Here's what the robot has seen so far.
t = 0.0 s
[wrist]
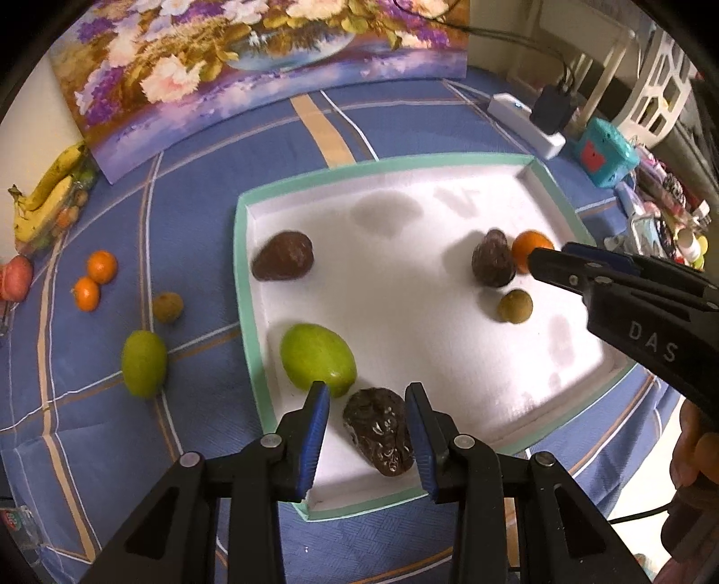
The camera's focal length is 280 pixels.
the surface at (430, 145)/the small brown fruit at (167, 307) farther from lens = the surface at (430, 145)
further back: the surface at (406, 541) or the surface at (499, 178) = the surface at (499, 178)
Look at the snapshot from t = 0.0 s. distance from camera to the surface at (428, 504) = 15 cm
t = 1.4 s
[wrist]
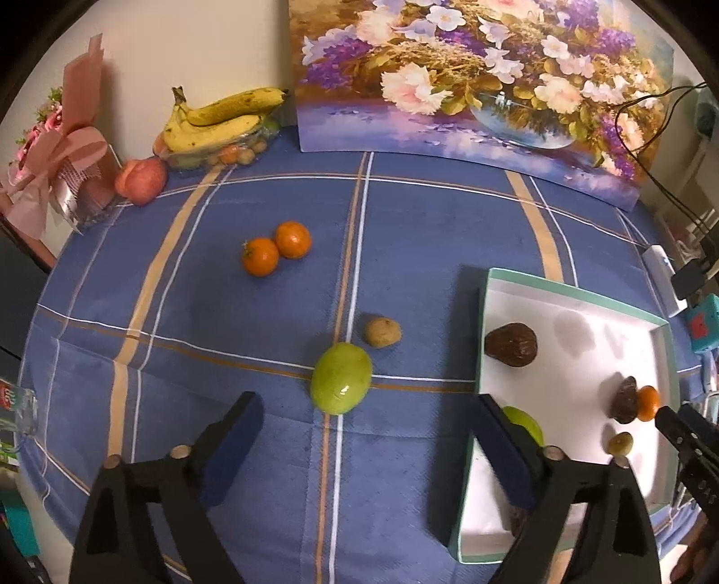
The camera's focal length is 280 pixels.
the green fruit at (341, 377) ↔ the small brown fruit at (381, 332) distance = 5 cm
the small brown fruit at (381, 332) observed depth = 20 cm
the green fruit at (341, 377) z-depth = 17 cm
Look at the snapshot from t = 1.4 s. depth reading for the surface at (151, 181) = 29 cm
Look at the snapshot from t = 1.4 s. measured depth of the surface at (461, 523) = 13 cm
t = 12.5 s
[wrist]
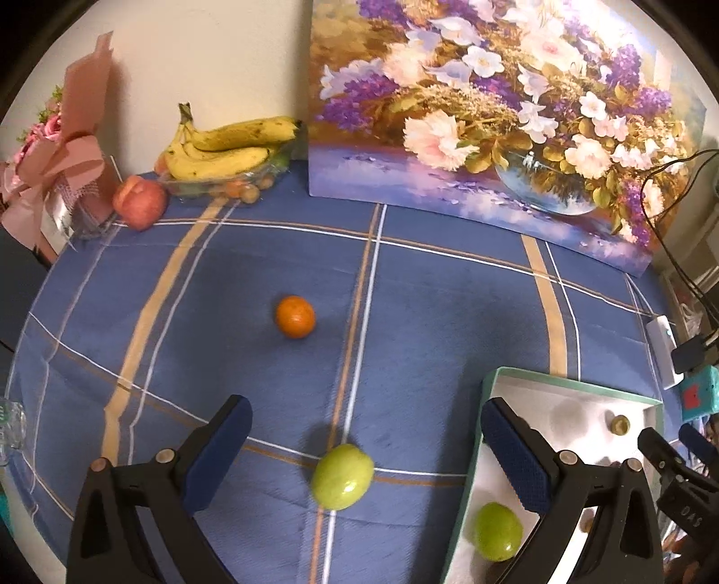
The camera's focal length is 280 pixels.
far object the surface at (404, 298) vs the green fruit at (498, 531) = the surface at (404, 298)
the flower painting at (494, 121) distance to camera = 22 cm
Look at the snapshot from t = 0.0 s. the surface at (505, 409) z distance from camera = 17 cm
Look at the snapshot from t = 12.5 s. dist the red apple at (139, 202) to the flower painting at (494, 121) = 47 cm
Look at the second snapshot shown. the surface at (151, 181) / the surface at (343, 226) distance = 32 cm
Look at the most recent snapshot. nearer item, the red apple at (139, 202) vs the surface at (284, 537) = the surface at (284, 537)
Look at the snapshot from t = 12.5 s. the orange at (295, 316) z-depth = 22 cm
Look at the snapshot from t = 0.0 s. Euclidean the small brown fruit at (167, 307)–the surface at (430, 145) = 28 cm
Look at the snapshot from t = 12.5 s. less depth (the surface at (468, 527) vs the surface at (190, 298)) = the surface at (468, 527)
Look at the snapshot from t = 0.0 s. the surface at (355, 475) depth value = 15 cm
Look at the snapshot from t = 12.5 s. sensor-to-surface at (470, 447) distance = 20 cm
